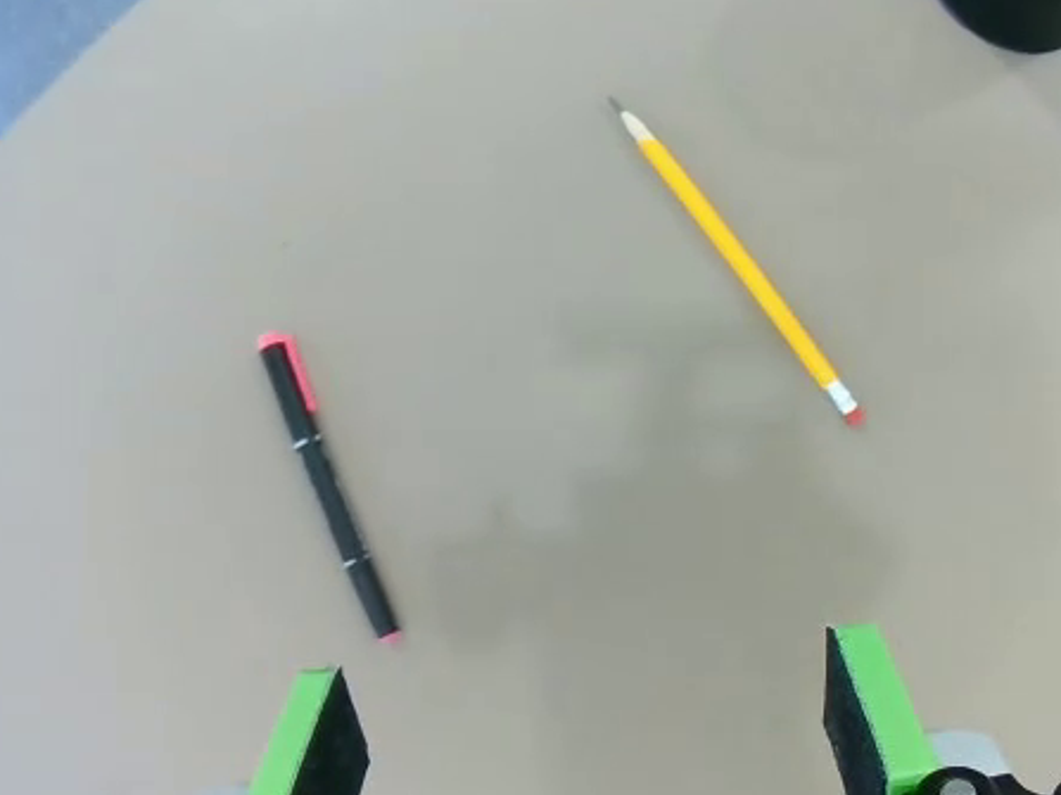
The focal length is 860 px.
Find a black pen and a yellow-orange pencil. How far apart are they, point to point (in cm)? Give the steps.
Black pen: pixel (331, 485), depth ≈ 33.8 cm
Yellow-orange pencil: pixel (732, 262), depth ≈ 32.3 cm
Difference in the image plane ≈ 18.1 cm
Depth difference = 33.8 − 32.3 = 1.5 cm
Distance = √(difference in the image plane² + depth difference²) = √(18.1² + 1.5²) = 18.2 cm
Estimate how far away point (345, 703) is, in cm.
13.6
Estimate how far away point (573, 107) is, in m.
0.335
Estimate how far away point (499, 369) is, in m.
0.339
